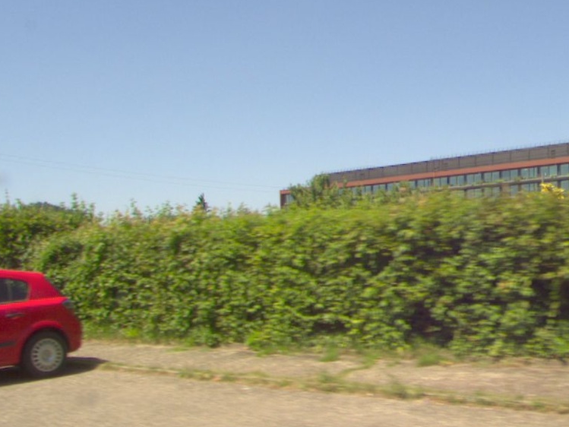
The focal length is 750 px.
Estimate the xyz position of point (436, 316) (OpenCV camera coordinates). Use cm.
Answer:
(187, 122, 915)

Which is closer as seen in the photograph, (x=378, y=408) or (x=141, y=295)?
(x=378, y=408)

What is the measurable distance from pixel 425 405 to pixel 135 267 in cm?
764

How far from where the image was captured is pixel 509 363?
329 inches

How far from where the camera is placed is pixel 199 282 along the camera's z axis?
1245 cm

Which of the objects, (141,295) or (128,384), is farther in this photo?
(141,295)

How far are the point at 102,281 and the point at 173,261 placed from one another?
1.95 metres

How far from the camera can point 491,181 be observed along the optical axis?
8912 mm

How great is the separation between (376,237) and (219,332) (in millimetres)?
3473

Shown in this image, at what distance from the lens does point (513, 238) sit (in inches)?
331

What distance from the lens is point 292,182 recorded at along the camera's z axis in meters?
32.6

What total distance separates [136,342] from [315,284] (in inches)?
155

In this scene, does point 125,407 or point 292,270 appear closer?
point 125,407

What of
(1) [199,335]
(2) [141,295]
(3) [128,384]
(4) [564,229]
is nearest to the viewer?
(4) [564,229]

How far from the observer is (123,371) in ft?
35.2

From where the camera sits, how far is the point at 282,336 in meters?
11.1

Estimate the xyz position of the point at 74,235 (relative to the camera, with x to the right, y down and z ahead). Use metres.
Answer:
(-3.75, 0.45, 15.11)

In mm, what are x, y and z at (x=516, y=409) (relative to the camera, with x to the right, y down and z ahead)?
(2113, 1731, 6541)

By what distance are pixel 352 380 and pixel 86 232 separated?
28.3ft

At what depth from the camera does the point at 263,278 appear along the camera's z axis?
11245mm

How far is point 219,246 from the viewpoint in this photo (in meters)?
12.1

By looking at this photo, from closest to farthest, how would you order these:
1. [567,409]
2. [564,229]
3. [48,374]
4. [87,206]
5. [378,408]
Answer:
[567,409], [378,408], [564,229], [48,374], [87,206]

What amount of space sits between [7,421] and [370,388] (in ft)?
11.5
